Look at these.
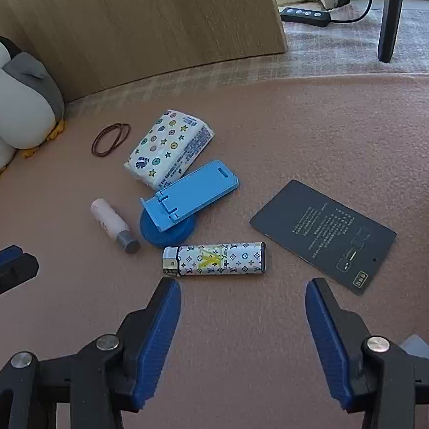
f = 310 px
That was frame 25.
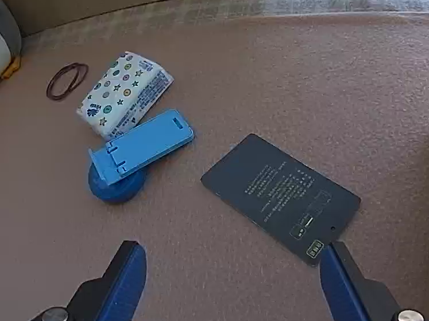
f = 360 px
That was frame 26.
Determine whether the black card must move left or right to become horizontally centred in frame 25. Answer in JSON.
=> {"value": "left"}
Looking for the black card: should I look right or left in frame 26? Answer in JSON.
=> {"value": "right"}
